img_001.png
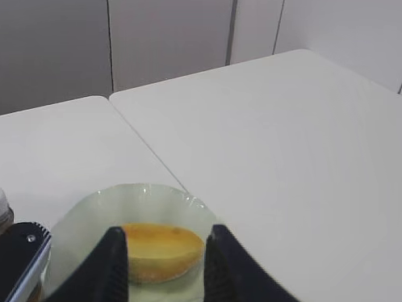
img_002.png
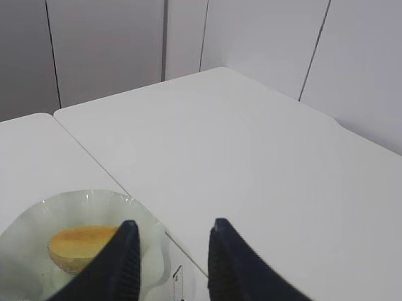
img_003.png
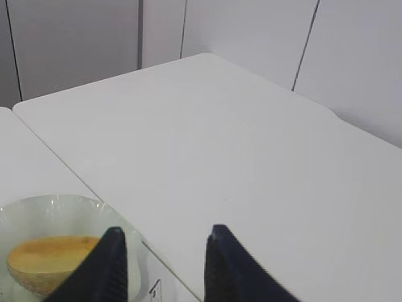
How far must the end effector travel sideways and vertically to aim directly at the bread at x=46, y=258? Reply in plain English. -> 12.9 cm to the left and 21.8 cm down to line up with the bread at x=46, y=258.
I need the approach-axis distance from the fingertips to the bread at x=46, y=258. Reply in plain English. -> Roughly 26.1 cm.
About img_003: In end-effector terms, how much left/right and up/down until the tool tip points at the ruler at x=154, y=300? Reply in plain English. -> Jog 0.9 cm to the left and 29.2 cm down.
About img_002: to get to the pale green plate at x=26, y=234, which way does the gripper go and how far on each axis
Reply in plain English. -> Approximately 19.9 cm to the left, 22.7 cm down and 30.5 cm forward.
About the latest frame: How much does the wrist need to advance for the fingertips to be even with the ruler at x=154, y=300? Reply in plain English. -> 27.1 cm more.
